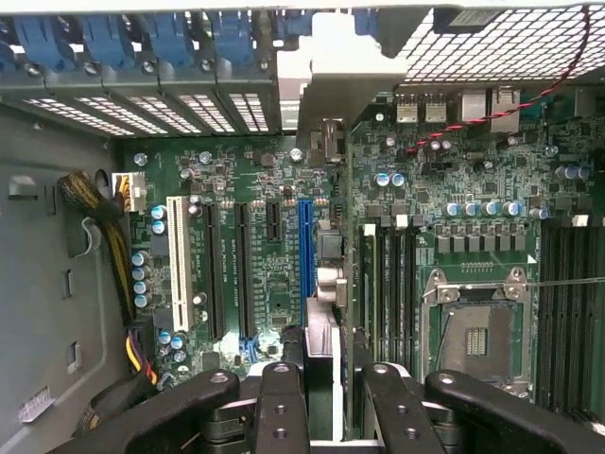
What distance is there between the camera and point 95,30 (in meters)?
0.12

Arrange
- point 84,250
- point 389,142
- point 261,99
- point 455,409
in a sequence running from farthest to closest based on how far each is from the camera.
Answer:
point 389,142
point 84,250
point 261,99
point 455,409

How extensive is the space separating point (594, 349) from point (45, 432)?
0.33 meters

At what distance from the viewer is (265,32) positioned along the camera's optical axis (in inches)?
5.04

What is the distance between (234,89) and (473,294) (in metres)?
0.20

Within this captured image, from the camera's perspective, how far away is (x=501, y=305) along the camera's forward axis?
0.25 meters

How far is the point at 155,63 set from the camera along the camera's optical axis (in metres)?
0.13

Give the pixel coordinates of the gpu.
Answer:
(323,284)

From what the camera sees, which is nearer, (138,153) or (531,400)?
(138,153)

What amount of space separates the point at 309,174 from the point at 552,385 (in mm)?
223

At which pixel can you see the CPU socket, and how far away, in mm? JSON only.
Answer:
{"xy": [476, 340], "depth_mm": 254}

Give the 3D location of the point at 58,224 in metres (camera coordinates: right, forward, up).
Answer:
(-0.119, 0.181, 0.003)

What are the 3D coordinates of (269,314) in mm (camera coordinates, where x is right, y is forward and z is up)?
(-21, 249, -55)

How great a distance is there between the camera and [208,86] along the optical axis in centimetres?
13.6

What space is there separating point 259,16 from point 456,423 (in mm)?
137

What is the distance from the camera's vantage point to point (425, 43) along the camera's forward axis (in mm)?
153

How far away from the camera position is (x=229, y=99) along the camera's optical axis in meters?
0.16

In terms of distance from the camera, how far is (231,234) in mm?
244
